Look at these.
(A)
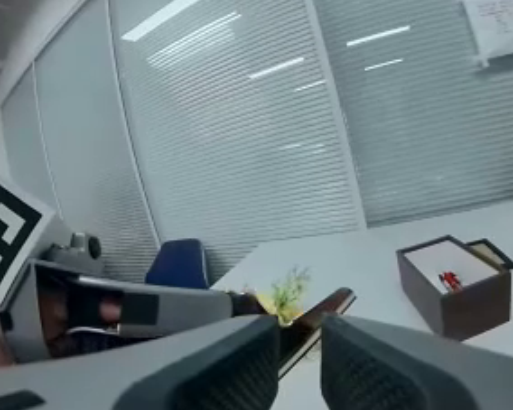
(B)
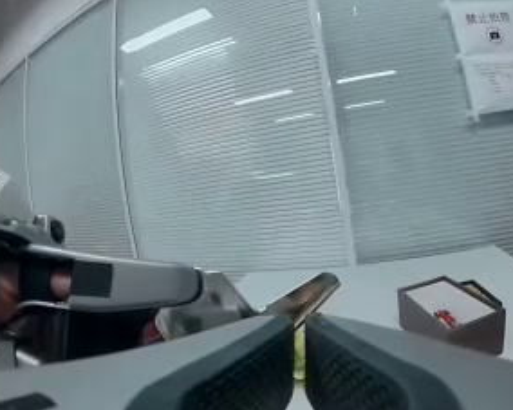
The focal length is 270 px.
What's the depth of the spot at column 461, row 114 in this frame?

0.806 metres

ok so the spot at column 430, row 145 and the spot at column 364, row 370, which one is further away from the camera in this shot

the spot at column 430, row 145

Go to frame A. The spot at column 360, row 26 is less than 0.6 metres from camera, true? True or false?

false

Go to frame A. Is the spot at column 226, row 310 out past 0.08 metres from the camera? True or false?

true

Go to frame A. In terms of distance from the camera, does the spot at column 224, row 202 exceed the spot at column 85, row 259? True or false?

true

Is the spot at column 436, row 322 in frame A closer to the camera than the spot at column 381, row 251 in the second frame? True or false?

true

